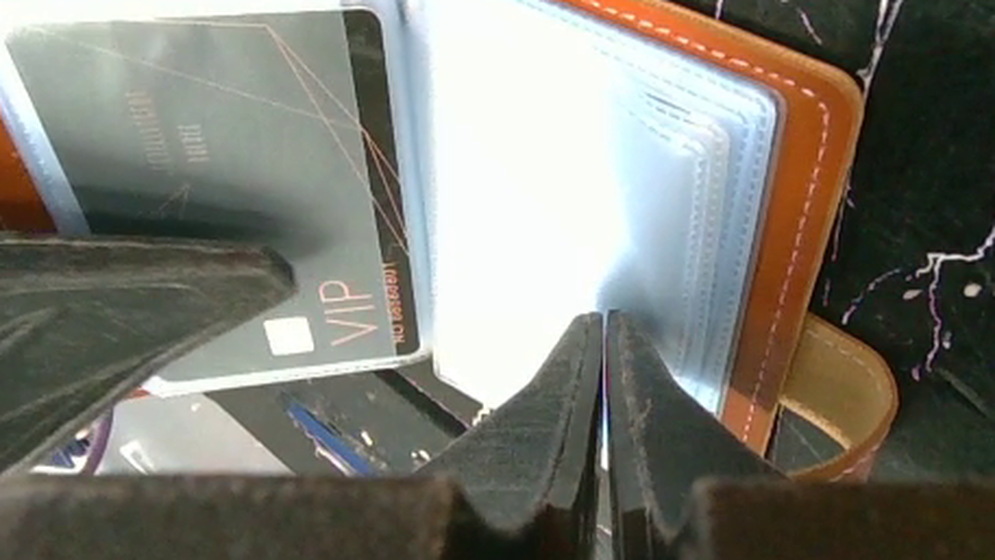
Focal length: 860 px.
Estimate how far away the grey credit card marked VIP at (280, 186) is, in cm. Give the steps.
Real span ≈ 5.3 cm
Edge pixels: (81, 210), (397, 173)
Apparent span = √((397 - 81)² + (210 - 173)²) = 318 px
Distance from the camera = focal length × real span / apparent span = 860 × 5.3 / 318 = 14.3 cm
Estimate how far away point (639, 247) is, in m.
0.14
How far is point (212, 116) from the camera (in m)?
0.14
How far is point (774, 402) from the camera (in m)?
0.14
